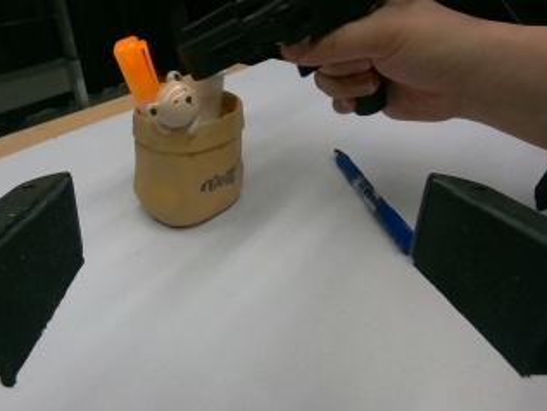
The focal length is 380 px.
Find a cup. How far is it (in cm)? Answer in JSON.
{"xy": [188, 170], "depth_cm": 24.8}
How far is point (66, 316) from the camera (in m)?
0.214
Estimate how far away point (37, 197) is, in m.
0.079
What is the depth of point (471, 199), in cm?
7.7
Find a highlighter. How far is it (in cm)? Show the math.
Location: (138, 68)
Endpoints: (122, 76), (152, 63)
Span in pixels = sqrt((152 - 122)^2 + (76 - 63)^2) = 33 px
Real span ≈ 2.0 cm
Depth = focal length * real span / span in pixels = 380 * 2.0 / 33 = 23.0 cm
